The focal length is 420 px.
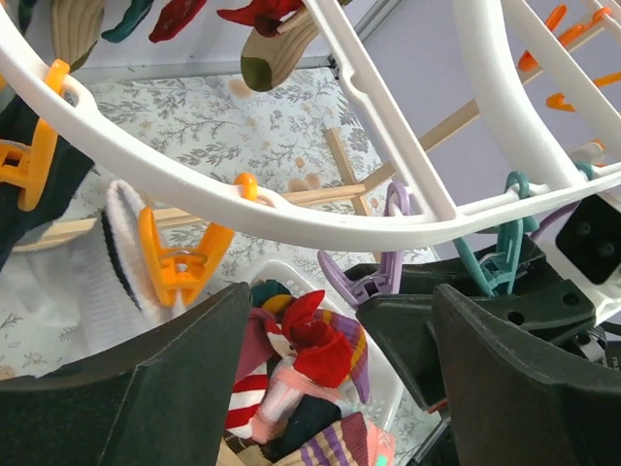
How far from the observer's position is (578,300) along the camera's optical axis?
20.0 centimetres

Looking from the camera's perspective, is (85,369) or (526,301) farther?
(526,301)

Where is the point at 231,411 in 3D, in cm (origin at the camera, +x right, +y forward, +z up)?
(-7.2, 39.1, -16.5)

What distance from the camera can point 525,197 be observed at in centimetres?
17.5

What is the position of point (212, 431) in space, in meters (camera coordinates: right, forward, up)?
(-0.026, 0.113, -0.053)

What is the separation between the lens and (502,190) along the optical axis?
0.766 m

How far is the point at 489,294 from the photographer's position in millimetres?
205

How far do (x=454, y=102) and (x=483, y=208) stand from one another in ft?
2.283

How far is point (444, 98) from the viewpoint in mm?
790

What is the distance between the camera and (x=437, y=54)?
0.773 meters

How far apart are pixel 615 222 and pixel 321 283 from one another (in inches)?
19.16

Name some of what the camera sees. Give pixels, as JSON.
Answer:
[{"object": "white striped sock", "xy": [113, 262]}, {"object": "hanger", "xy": [224, 199]}]

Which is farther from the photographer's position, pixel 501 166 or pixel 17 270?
pixel 501 166

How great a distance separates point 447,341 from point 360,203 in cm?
65.3

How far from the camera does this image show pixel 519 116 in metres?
0.189

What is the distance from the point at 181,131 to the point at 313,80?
334 millimetres

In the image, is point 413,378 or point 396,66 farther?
point 396,66

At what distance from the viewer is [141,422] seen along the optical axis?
0.075 meters
